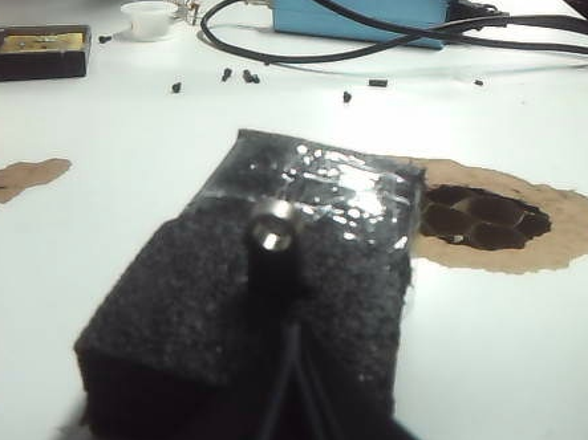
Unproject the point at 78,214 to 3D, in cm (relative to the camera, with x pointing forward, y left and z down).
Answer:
(23.9, 8.5, -0.2)

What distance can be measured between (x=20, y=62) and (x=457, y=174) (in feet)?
0.886

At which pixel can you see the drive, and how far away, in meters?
(274, 224), 0.141 meters

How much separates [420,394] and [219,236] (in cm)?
6.9

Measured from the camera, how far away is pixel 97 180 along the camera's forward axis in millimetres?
262

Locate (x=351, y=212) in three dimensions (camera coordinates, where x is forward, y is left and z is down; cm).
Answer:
(17.4, -1.7, -0.2)

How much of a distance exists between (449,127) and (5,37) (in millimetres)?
297

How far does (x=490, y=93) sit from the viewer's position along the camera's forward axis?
36.6cm

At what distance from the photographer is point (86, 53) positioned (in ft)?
1.292

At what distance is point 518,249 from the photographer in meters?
0.222

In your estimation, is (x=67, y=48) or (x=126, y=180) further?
(x=67, y=48)

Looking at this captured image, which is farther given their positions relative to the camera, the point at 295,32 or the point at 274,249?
the point at 295,32

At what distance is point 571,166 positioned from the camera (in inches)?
11.06

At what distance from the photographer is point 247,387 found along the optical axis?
2.92 inches

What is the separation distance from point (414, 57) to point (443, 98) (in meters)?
0.084

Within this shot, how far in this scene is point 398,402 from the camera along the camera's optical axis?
0.533 feet

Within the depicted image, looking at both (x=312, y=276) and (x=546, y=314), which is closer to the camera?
(x=312, y=276)

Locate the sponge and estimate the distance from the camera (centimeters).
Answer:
[185,286], 14.4 centimeters

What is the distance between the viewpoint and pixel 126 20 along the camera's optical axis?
522 mm
